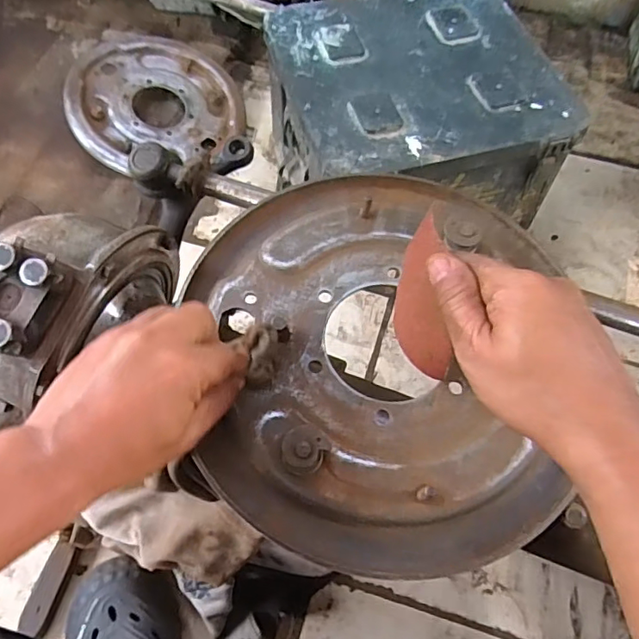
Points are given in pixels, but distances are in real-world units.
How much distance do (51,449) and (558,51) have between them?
1154 mm

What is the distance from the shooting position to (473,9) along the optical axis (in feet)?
2.61

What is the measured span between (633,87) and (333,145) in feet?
2.28

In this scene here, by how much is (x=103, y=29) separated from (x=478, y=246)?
39.05 inches

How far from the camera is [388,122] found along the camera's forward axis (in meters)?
0.69

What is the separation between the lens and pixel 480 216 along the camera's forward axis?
0.45m

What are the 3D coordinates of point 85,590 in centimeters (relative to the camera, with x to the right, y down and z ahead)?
(-25.5, 29.6, 58.9)

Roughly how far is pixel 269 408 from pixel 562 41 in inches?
41.25

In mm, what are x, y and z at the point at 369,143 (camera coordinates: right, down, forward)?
(64, -223, 683)

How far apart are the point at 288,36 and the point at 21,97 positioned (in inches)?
21.19

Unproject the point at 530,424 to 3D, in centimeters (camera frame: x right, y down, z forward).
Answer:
(9.9, 4.9, 25.2)

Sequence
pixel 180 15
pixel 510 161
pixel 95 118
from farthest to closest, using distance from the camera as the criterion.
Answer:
1. pixel 180 15
2. pixel 95 118
3. pixel 510 161

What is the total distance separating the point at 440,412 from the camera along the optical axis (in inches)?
14.43

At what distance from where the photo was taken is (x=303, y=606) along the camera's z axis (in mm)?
624

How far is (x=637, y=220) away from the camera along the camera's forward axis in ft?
2.91

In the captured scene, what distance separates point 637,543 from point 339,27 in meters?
0.76

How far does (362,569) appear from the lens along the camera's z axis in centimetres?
32.5

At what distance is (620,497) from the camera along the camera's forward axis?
0.23 m

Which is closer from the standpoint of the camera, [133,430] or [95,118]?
[133,430]

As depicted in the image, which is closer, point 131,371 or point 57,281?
point 131,371

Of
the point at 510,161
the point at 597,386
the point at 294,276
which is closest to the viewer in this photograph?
the point at 597,386

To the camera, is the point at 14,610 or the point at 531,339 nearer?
the point at 531,339

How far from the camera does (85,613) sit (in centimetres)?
57.5
